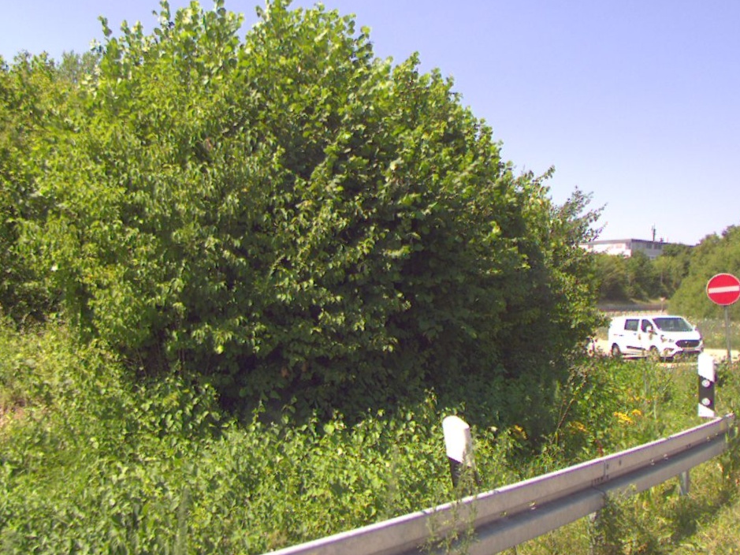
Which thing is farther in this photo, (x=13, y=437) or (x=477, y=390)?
(x=477, y=390)

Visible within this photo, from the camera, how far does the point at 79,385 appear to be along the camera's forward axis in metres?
6.57

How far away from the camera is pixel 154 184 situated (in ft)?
23.7

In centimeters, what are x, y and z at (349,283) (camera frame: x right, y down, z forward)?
(-24, 6, 866)

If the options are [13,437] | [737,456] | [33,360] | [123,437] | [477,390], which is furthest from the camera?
[477,390]

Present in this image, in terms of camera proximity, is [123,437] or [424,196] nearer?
[123,437]

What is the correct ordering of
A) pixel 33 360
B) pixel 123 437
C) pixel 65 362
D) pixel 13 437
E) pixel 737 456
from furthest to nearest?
pixel 737 456 → pixel 33 360 → pixel 65 362 → pixel 123 437 → pixel 13 437

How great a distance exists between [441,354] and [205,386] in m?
4.04

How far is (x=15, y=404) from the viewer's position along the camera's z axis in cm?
684

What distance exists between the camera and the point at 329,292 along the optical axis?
803 cm

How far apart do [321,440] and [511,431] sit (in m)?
2.48

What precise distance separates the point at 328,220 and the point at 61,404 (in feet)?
10.4

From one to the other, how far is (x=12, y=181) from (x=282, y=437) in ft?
13.3

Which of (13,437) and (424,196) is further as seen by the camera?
(424,196)

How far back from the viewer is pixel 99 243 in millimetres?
7868

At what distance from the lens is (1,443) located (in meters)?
5.95

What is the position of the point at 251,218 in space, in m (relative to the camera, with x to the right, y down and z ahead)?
(-1.16, -0.56, 7.56)

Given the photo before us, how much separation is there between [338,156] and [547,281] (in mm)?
6017

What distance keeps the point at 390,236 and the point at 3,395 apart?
4329 mm

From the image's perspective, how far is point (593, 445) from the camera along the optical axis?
1117cm

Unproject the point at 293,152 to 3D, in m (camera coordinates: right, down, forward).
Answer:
(-0.85, -1.32, 8.62)

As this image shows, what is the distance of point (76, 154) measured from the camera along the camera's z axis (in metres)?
7.84

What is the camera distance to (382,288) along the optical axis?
8569mm
